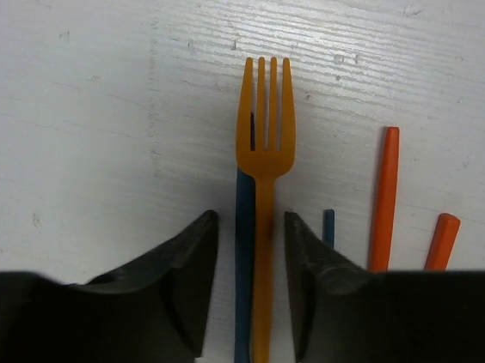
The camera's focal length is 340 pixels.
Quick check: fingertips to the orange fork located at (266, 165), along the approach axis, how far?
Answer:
0.8 cm
